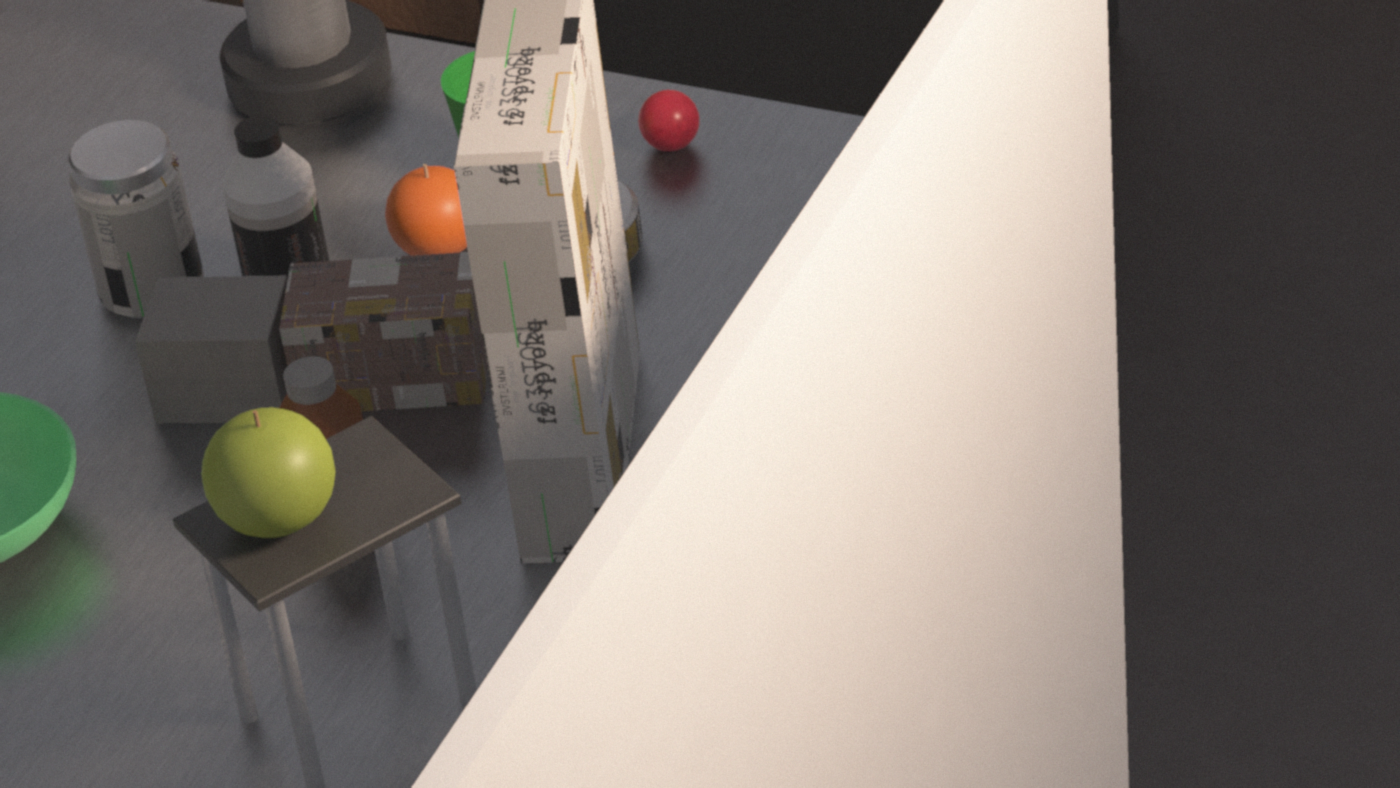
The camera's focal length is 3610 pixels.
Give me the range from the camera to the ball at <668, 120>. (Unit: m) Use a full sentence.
Along the camera's viewing axis, the ball at <668, 120> is 2.49 m out.
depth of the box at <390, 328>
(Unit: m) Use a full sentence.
The z-distance from the camera to the box at <390, 328> is 2.29 m.
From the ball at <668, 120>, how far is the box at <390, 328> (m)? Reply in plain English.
Straight-line distance, the ball at <668, 120> to the box at <390, 328>: 0.31 m.
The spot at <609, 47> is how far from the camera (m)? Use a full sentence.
From where the picture was taken, the spot at <609, 47> is about 3.81 m away.
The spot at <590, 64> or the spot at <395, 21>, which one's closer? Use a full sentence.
In this photo, of the spot at <395, 21> and the spot at <590, 64>, the one closer to the camera is the spot at <590, 64>.
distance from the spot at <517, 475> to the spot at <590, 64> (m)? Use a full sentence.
The straight-line distance between the spot at <517, 475> and the spot at <590, 64> is 0.25 m.
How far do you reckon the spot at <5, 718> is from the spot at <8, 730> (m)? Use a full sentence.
From the spot at <5, 718> to the spot at <8, 730> it is 0.01 m.
